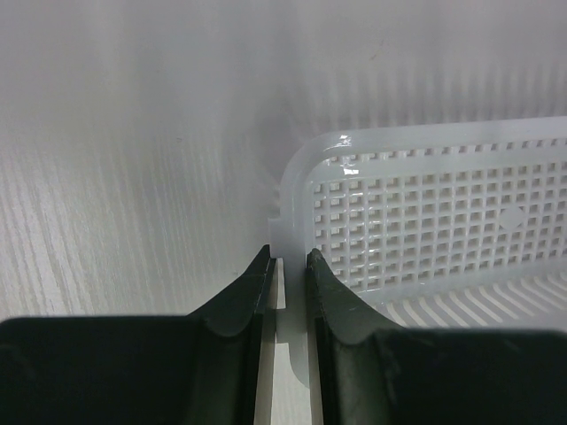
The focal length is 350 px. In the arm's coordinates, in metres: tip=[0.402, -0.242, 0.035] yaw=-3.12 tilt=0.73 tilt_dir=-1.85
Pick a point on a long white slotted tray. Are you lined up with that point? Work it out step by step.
Long white slotted tray: pixel (438, 220)
Where the gripper would land if lowered vertically: (290, 257)
Offset right in the picture ≈ 0.080 m
Offset up in the picture ≈ 0.010 m
Picture right, in the arm's axes = (cos(yaw), sin(yaw)) = (cos(-3.12), sin(-3.12)) = (-1.000, -0.022)
Picture up, in the arm's axes = (-sin(yaw), cos(yaw)) = (0.022, -1.000)
Move = offset right × picture right + offset up × picture up = 0.080 × (-1.000, -0.022) + 0.010 × (0.022, -1.000) = (-0.080, -0.012) m
Goal = tip + move = (0.402, -0.242) + (-0.080, -0.012) = (0.322, -0.254) m
Length of the move = √((-0.080)² + (-0.012)²) = 0.081 m
Lined up (within 0.02 m)? 0.081 ≥ 0.02, so no
